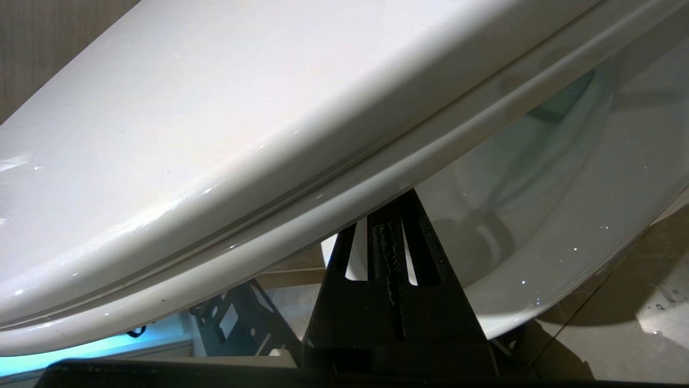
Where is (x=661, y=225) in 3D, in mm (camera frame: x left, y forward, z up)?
(-451, 498, -44)

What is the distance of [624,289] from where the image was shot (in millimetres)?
531

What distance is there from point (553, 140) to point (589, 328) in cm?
38.5

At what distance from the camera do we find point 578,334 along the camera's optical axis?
0.582m

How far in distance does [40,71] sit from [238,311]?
46.7cm

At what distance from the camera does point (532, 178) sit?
378 mm

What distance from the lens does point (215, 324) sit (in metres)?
0.616

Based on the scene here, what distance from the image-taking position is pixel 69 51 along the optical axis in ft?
1.646

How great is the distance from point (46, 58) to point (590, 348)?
950mm

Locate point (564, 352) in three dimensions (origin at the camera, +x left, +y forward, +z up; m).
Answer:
(-0.378, 0.602, -0.275)

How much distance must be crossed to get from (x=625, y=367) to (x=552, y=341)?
10.9cm

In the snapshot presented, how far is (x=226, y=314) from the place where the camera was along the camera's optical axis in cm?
60.3

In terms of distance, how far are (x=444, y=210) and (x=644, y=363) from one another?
15.47 inches

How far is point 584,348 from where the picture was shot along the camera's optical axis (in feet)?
1.891

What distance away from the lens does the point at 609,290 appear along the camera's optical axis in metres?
0.546

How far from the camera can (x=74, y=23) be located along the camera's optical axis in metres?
0.493

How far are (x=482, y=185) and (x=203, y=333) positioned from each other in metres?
0.542

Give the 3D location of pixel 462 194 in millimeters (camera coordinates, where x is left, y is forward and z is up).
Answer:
(-144, 435, 0)
